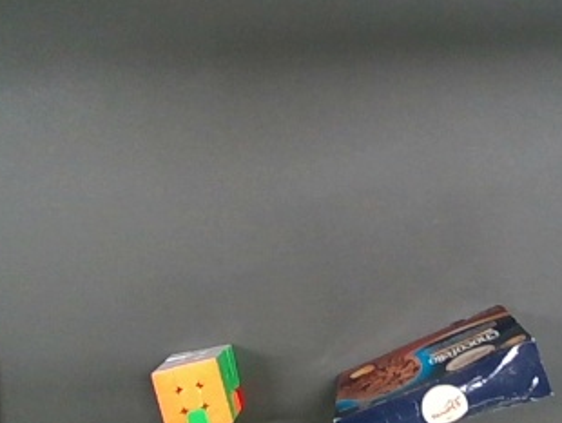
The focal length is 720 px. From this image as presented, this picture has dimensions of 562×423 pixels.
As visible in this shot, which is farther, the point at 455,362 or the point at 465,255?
the point at 465,255

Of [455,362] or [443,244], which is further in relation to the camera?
[443,244]

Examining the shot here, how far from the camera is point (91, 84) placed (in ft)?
2.085

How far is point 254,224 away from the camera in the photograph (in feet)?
2.062

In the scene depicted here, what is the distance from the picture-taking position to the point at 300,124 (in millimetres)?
621

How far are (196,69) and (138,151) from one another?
0.087 metres

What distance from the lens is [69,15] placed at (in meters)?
0.635

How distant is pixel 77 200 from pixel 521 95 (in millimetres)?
395

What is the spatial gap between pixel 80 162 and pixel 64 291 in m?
0.114

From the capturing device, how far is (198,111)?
0.627 metres

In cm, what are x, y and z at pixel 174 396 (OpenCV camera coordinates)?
(-8.2, 14.4, 56.8)

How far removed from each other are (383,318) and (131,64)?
0.310 meters

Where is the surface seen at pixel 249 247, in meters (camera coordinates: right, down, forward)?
(-0.027, 0.032, 0.630)

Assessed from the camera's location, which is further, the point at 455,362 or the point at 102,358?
the point at 102,358

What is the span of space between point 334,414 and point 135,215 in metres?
0.241

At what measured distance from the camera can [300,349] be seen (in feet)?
2.069

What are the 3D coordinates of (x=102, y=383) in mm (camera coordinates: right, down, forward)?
(-157, 152, 650)

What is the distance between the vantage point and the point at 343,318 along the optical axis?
62.6 centimetres

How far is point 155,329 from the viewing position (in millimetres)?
641

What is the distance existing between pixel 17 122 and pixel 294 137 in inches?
9.50

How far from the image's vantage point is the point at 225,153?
0.627 meters
